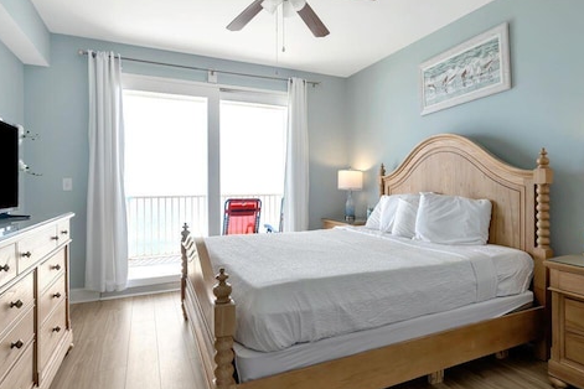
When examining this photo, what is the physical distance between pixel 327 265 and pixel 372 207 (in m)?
2.62

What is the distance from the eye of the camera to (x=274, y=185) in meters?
5.83

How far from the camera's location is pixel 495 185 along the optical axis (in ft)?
8.64

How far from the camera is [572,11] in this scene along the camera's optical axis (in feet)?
7.19

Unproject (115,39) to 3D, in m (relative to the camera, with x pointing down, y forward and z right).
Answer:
(-1.64, 3.91, -1.82)

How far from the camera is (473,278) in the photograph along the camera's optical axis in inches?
78.9

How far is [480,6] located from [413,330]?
2.74 meters

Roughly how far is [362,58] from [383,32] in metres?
0.77

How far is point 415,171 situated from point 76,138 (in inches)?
140

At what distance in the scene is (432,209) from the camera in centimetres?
282

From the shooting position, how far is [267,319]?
5.00 feet

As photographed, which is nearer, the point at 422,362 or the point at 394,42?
the point at 422,362

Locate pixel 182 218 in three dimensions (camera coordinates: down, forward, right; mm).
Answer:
(379, 5855, -1701)

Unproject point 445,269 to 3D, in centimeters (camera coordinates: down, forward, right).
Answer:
(44, 196, 90)

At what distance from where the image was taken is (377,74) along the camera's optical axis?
4.34 meters

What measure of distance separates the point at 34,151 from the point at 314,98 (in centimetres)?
319

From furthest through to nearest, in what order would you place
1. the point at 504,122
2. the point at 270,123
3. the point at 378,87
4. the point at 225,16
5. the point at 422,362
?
the point at 270,123 > the point at 378,87 > the point at 225,16 > the point at 504,122 > the point at 422,362

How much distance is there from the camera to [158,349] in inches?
106

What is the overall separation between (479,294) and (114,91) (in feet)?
12.9

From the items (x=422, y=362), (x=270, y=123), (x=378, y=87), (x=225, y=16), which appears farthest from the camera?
(x=270, y=123)

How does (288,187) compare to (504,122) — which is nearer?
(504,122)

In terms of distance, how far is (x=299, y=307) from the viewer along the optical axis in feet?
5.24

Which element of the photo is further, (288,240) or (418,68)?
(418,68)
